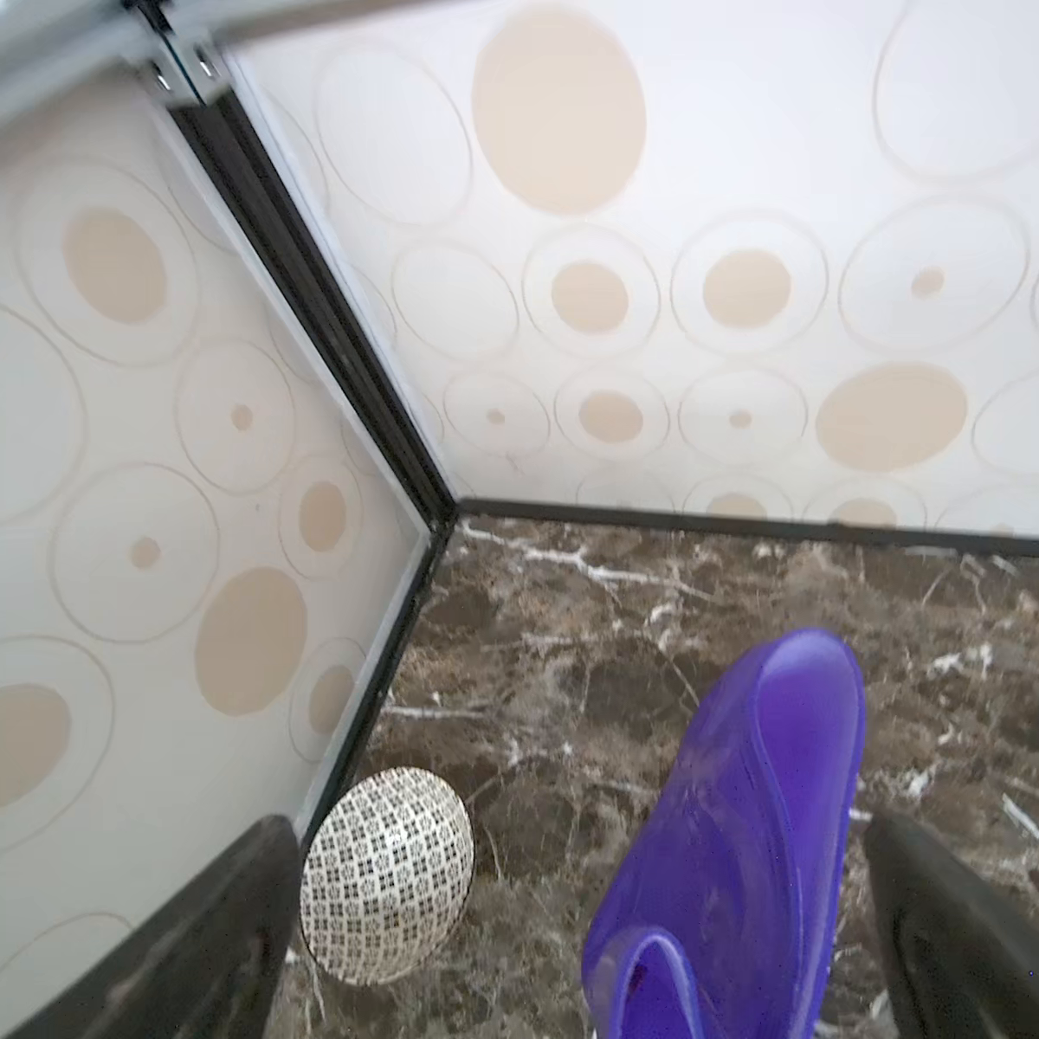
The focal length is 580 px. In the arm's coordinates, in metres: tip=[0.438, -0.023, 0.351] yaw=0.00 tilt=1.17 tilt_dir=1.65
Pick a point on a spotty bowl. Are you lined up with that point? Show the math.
Spotty bowl: at (386, 876)
Where the gripper would land, going straight down: (680, 981)
Offset right in the picture ~ -0.176 m
Offset up in the picture ~ 0.049 m
Picture right, in the arm's axes = (cos(yaw), sin(yaw)) = (cos(0.00), sin(0.00)) = (1.000, 0.000)
Picture up, in the arm's axes = (-sin(yaw), cos(yaw)) = (0.000, 1.000)
Move = offset right * picture right + offset up * picture up = -0.176 * (1.000, 0.000) + 0.049 * (0.000, 1.000) = (-0.176, 0.049) m
New position = tip + move = (0.438, -0.023) + (-0.176, 0.049) = (0.262, 0.026) m
Length of the move = sqrt((-0.176)**2 + 0.049**2) = 0.183 m
Lined up (within 0.02 m)? 0.183 >= 0.02, so no
